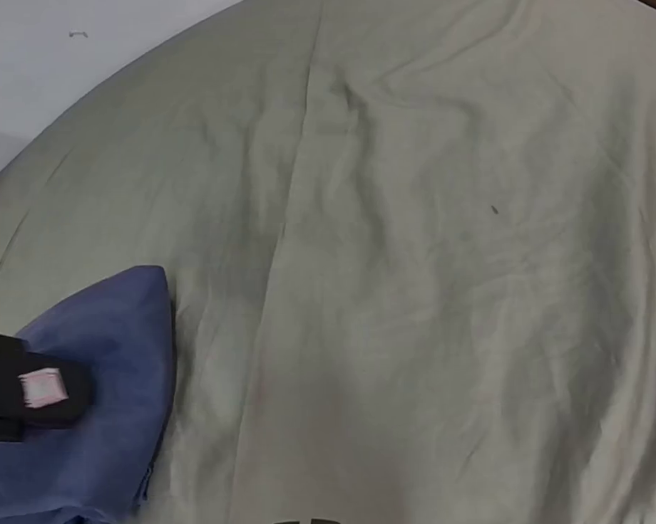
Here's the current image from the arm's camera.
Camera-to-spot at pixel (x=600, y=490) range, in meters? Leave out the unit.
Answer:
0.121
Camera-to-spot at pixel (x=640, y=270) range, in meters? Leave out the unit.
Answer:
0.172
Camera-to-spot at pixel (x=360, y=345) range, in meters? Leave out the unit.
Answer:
0.197
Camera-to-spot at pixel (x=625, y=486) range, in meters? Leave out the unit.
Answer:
0.118
